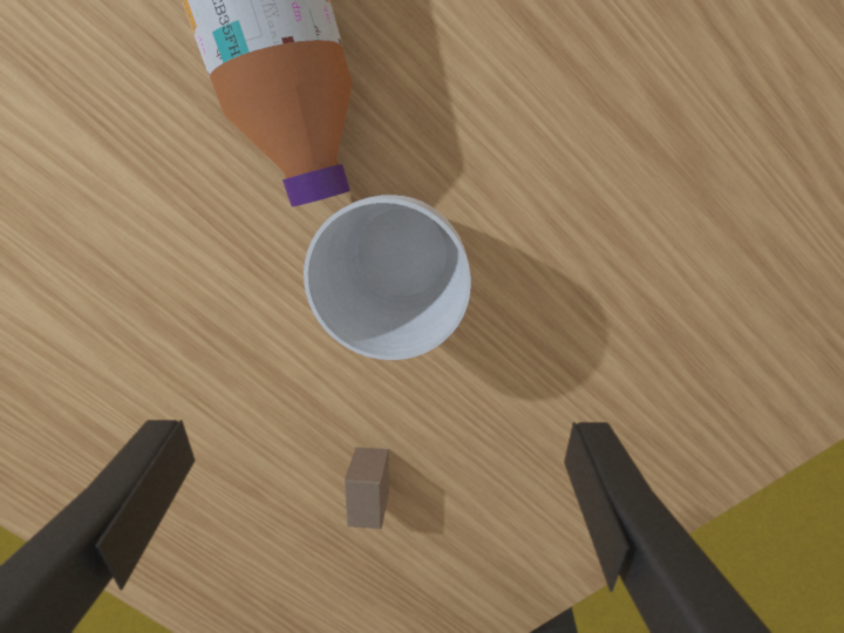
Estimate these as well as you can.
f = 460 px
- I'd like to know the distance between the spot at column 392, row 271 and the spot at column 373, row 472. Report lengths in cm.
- 13cm.
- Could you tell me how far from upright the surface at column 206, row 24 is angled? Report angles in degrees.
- 61 degrees.
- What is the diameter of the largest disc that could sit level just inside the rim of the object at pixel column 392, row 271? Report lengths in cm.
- 7cm.
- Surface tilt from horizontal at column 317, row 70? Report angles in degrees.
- 46 degrees.
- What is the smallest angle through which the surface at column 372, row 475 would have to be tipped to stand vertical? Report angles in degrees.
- 1 degree.
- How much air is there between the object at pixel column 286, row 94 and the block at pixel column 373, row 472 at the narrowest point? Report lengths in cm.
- 17cm.
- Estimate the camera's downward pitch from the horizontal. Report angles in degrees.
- 69 degrees.
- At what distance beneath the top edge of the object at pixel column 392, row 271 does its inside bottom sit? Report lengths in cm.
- 6cm.
